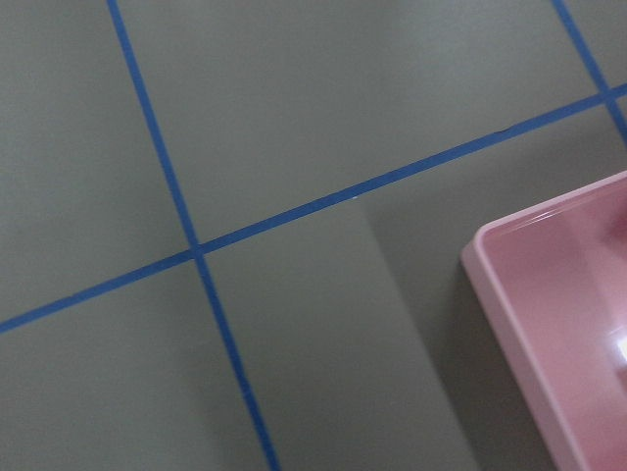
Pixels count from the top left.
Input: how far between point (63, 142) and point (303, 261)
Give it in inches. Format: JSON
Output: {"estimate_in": 10.8}
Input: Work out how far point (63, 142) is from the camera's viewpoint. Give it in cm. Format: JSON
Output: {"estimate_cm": 46.3}
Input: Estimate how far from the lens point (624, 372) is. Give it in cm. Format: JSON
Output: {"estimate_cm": 38.3}
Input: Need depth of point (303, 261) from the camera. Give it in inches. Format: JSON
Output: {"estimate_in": 16.8}
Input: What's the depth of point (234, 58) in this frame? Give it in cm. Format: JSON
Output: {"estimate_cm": 44.9}
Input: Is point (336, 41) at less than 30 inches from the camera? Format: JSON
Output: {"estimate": true}
